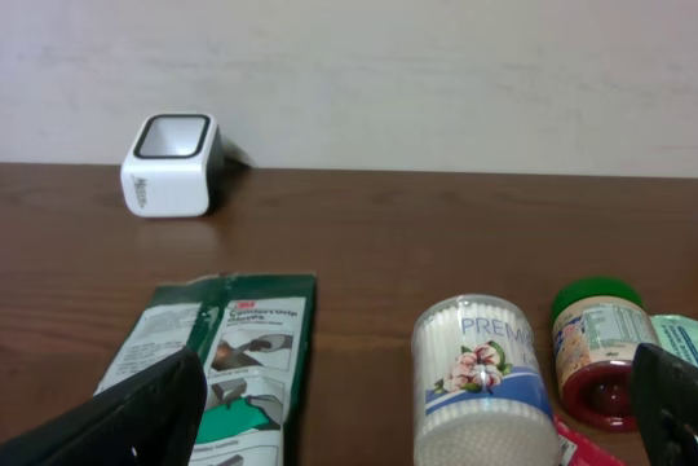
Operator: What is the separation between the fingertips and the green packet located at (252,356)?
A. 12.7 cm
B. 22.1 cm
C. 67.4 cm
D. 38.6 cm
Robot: B
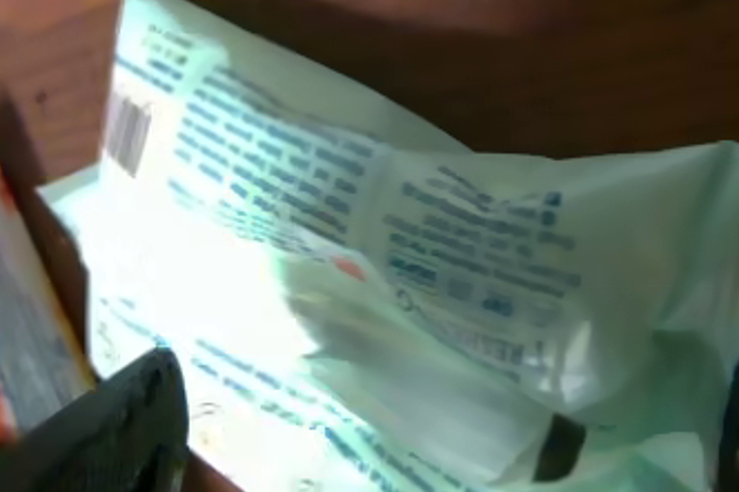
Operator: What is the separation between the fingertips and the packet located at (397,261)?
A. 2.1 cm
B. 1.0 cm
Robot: A
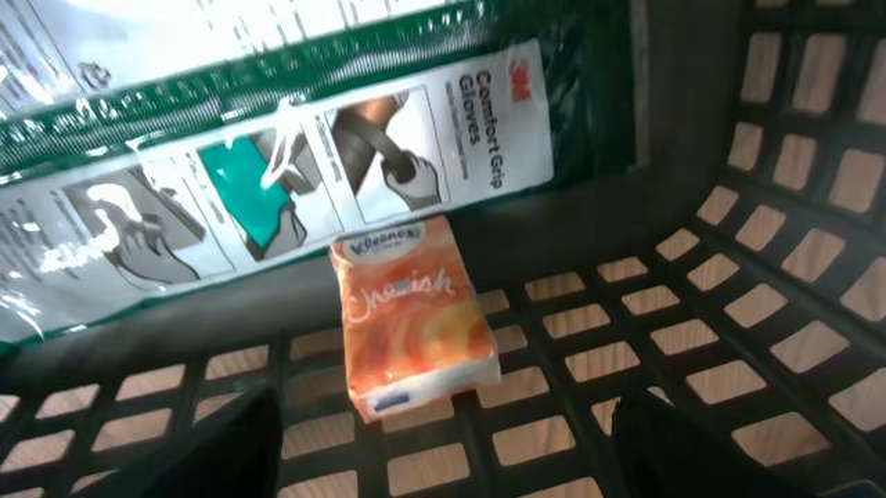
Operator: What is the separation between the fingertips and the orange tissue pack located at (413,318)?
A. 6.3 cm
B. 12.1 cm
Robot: A
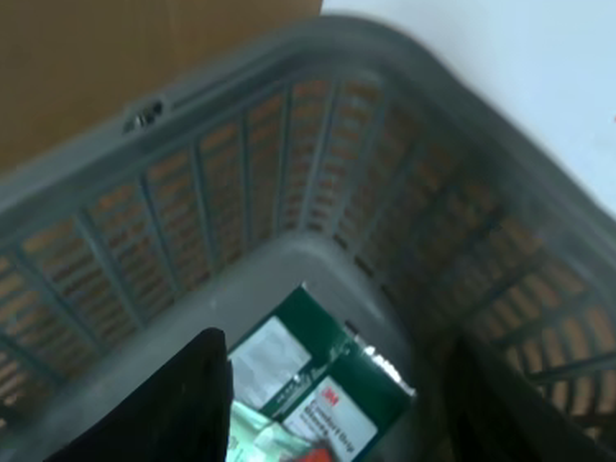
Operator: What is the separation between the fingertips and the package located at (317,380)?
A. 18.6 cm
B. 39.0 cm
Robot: B
